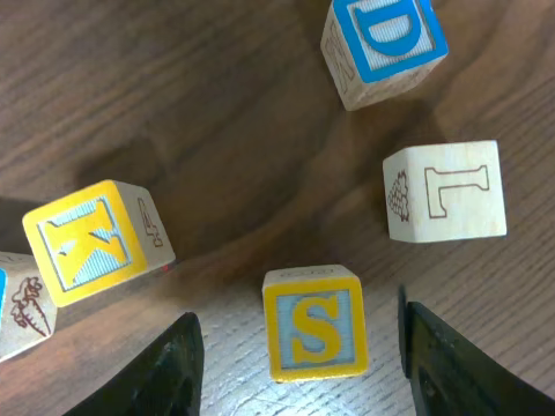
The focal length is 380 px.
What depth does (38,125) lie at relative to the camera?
14.7 centimetres

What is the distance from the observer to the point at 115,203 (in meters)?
0.115

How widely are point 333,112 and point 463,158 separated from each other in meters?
0.053

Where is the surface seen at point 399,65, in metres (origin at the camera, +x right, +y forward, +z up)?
(0.039, 0.117, 0.045)

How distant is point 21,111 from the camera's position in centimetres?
14.7

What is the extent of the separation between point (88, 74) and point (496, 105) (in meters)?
0.163

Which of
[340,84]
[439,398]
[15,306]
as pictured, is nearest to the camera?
[439,398]

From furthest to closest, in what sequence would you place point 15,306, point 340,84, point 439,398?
point 340,84 > point 15,306 > point 439,398

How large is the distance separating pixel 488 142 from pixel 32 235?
0.142 meters

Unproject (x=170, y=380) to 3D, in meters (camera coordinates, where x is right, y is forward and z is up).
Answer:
(-0.019, 0.069, -0.031)

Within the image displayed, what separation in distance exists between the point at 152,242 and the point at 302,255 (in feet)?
0.179

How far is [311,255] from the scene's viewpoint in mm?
144

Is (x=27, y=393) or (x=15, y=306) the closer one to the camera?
(x=15, y=306)

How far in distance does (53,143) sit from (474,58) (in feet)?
0.558

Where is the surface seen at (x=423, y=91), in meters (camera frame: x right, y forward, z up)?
(0.059, 0.147, 0.047)

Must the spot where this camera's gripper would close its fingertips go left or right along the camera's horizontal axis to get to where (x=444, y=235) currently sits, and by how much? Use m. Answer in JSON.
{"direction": "right", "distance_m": 0.048}

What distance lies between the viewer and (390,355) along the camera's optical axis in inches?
5.61

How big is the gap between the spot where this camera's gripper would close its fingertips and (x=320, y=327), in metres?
0.020

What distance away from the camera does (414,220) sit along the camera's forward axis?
11.5 cm

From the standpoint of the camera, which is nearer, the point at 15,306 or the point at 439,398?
the point at 439,398

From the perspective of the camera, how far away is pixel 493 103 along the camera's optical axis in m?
0.148

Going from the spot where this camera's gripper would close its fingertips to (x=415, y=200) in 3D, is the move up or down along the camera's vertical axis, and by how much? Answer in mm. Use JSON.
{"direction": "up", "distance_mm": 37}

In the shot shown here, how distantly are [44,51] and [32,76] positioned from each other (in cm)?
1.1

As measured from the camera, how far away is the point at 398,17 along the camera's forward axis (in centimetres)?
11.7

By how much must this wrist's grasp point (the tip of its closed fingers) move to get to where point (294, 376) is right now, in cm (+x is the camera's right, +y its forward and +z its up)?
(0.1, 1.7, -1.6)

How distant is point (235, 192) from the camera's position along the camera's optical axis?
0.476ft

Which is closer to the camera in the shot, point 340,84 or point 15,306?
point 15,306
